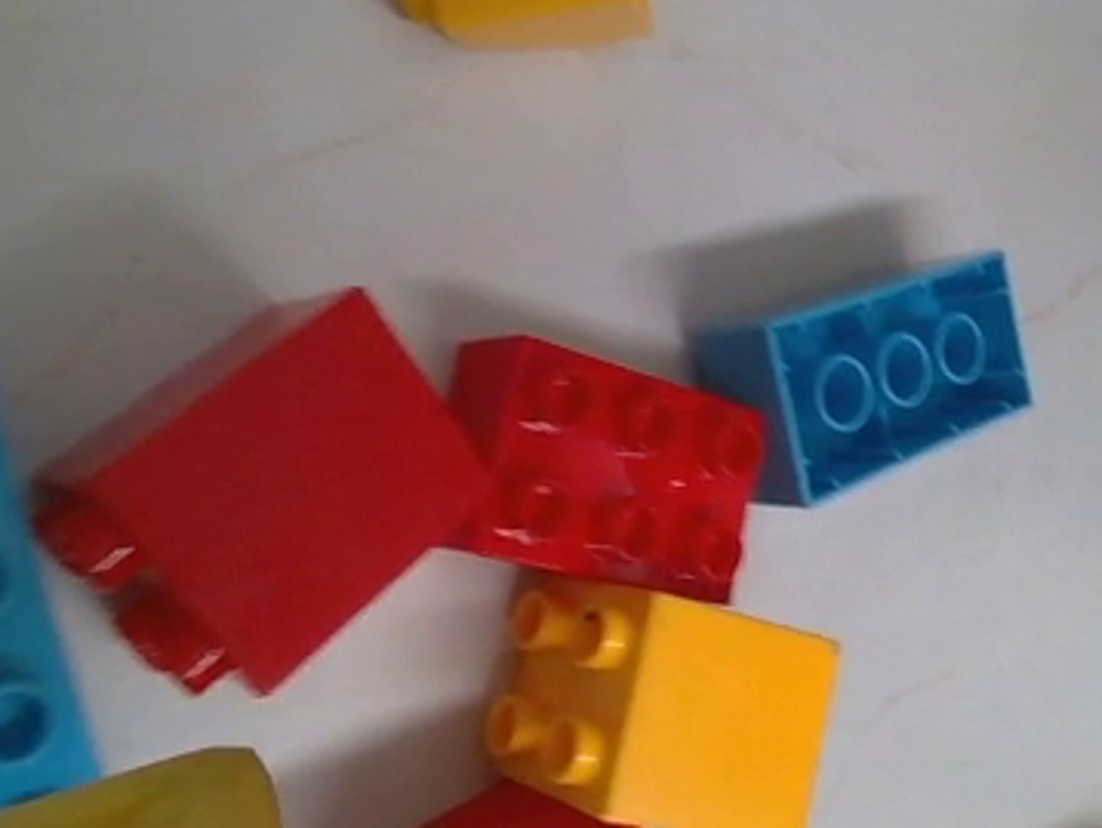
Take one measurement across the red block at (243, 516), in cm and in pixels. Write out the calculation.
True size ≈ 4.9 cm
Opposite edges: (118, 607), (425, 385)
Apparent size = √((425 − 118)² + (607 − 385)²) = 379 px
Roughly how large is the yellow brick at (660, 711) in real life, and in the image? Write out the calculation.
True size ≈ 4.7 cm
Opposite edges: (515, 682), (820, 743)
Apparent size = √((820 − 515)² + (743 − 682)²) = 311 px
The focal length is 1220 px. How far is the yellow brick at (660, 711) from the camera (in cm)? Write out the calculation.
Distance from the camera = focal length × true size ÷ apparent size = 1220 × 4.7 ÷ 311 = 18.4 cm
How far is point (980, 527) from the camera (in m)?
0.260
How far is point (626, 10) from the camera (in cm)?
18.1
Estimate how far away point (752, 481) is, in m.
0.196
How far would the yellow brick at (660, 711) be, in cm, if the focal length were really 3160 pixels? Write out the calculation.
Distance from the camera = focal length × true size ÷ apparent size = 3160 × 4.7 ÷ 311 = 47.8 cm
